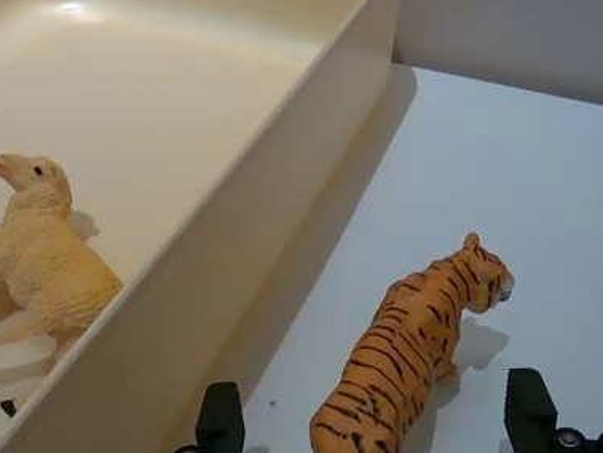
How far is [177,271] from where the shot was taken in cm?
16.0

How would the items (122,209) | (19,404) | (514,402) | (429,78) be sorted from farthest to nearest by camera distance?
1. (429,78)
2. (122,209)
3. (19,404)
4. (514,402)

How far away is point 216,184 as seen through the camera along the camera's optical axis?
0.165m

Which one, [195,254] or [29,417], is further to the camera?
[195,254]

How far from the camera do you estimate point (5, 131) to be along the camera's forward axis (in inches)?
12.74

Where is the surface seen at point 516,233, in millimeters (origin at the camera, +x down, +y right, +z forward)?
(3, 92, 261)

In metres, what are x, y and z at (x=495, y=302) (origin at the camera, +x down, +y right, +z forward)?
(0.024, 0.060, 0.190)

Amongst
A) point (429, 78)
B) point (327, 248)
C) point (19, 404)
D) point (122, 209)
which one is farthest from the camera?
point (429, 78)

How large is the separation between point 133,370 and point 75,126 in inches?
7.92

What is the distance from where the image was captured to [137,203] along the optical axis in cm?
28.3

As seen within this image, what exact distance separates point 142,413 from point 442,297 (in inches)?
3.44

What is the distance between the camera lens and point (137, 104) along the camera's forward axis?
0.333m

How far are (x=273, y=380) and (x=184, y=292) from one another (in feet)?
0.213

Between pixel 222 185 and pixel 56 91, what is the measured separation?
21.4cm

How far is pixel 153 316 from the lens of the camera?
0.156 meters

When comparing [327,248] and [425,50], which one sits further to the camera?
[425,50]

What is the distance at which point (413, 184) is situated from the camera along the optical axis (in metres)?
0.285

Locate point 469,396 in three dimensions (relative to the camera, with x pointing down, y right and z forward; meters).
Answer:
(0.059, 0.058, 0.210)

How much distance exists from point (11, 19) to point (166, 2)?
8.9cm

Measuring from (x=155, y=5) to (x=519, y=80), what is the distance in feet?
0.702

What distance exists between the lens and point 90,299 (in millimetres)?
212

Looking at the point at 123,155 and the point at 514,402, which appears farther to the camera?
the point at 123,155

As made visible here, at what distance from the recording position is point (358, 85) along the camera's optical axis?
0.266 m
